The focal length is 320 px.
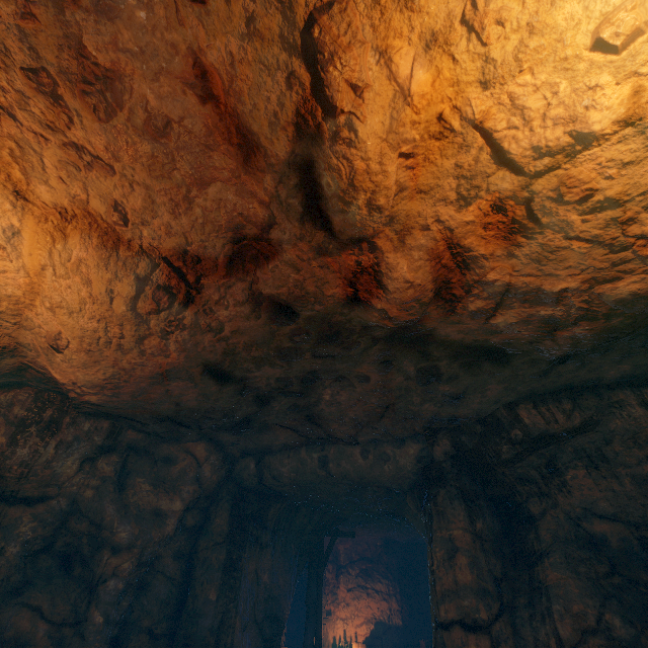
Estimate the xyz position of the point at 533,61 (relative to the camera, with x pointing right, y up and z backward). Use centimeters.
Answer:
(161, 202, -249)

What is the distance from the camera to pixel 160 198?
3768 mm

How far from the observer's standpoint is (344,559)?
49.8 feet

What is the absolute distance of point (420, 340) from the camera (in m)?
5.51

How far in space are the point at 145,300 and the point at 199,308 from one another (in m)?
0.75

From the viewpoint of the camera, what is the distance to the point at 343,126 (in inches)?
112

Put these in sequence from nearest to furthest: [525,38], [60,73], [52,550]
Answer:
1. [525,38]
2. [60,73]
3. [52,550]

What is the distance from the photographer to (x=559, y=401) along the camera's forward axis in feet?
20.8

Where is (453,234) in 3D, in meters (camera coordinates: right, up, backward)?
(1.50, 1.04, -3.75)

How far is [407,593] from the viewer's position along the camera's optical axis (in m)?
13.9

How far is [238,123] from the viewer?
3244mm

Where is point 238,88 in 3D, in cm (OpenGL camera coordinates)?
(-80, 221, -304)

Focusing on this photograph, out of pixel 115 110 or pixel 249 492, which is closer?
pixel 115 110

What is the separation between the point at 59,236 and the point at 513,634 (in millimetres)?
9817

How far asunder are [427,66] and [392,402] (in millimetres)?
5931

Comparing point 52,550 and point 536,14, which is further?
point 52,550

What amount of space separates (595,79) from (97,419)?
9.32 meters

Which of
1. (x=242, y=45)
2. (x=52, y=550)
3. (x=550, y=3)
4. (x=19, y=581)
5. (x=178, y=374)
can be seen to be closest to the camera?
(x=550, y=3)

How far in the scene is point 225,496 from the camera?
30.7 ft

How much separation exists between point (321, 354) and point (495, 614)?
574 centimetres

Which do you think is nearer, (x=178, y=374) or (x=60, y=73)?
(x=60, y=73)

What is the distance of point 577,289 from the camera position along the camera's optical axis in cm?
386

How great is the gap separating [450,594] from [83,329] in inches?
319
